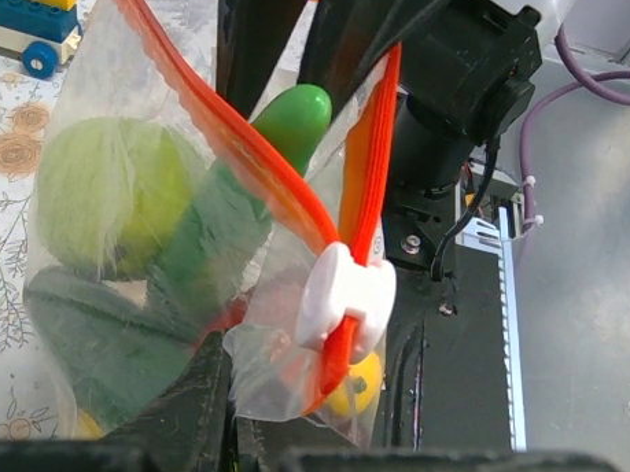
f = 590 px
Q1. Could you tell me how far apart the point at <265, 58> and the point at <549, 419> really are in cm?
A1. 32.8 cm

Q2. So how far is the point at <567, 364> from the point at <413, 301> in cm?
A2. 11.2 cm

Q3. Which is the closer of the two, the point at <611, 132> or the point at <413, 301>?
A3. the point at <413, 301>

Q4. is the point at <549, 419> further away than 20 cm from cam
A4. yes

